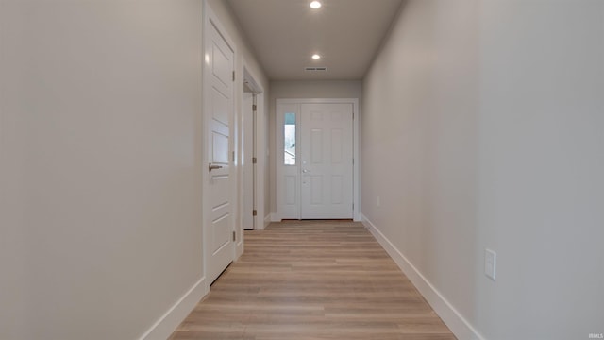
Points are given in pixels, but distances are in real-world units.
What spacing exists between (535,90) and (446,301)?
4.21 feet

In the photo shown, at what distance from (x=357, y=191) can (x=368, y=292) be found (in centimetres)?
336

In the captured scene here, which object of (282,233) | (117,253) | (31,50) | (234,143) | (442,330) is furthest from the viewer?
(282,233)

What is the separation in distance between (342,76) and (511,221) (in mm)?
4501

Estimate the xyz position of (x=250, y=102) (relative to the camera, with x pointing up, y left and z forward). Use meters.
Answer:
(1.00, 0.76, 4.84)

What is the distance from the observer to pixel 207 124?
2363 millimetres

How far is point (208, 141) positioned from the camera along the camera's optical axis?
7.84 feet

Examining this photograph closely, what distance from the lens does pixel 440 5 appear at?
2.06m

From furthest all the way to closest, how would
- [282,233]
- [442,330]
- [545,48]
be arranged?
[282,233] > [442,330] > [545,48]

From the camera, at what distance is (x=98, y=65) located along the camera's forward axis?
3.92ft

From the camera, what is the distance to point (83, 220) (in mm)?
1120

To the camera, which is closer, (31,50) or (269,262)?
(31,50)

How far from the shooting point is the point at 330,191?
18.9ft

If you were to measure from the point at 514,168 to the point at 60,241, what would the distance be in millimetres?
1614

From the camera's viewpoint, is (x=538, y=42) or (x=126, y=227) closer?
(x=538, y=42)

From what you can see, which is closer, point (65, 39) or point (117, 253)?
point (65, 39)

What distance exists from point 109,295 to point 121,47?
3.23 feet

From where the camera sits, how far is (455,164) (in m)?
1.80

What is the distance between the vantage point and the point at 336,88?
5680mm

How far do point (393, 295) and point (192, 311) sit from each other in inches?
54.4

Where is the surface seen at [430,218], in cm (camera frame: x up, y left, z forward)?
(-33, -87, 220)

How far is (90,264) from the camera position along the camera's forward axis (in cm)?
115

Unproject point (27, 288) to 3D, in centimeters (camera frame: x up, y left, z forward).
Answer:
(-33, 77, 92)
